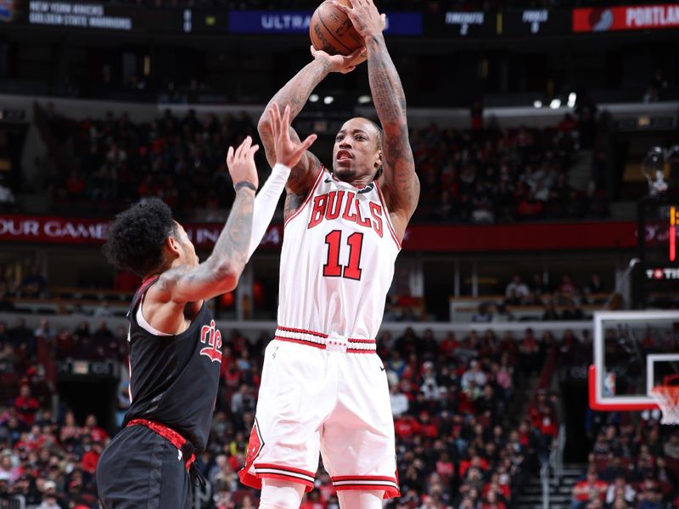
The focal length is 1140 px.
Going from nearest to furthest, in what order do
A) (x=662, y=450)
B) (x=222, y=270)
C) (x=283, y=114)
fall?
(x=222, y=270)
(x=283, y=114)
(x=662, y=450)

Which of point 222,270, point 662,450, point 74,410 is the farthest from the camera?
point 74,410

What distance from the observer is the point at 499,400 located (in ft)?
69.7

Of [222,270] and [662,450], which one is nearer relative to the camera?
[222,270]

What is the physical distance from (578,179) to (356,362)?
77.2ft

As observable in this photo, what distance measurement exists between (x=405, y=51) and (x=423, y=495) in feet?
57.2

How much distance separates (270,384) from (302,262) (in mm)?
682

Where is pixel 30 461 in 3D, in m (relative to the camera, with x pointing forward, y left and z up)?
(17.53, 4.76, -3.18)

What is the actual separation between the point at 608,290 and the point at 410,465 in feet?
38.2

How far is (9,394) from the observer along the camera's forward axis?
21.3 m

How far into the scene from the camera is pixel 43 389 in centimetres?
2164

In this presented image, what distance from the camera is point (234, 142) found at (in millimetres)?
28438

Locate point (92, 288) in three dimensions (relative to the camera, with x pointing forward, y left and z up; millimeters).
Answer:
(27484, 5949, -829)

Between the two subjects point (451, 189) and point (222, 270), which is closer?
point (222, 270)

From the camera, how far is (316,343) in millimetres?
6121

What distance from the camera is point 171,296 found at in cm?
518

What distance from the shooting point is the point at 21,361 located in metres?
22.1

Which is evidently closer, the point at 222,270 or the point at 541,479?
the point at 222,270

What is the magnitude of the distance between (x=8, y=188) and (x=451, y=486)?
14365mm

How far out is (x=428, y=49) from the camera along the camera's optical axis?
105 ft

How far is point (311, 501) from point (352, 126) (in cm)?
1094

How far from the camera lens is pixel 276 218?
88.5ft

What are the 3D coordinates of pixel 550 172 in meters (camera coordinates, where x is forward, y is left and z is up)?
(27.73, -5.13, 1.99)
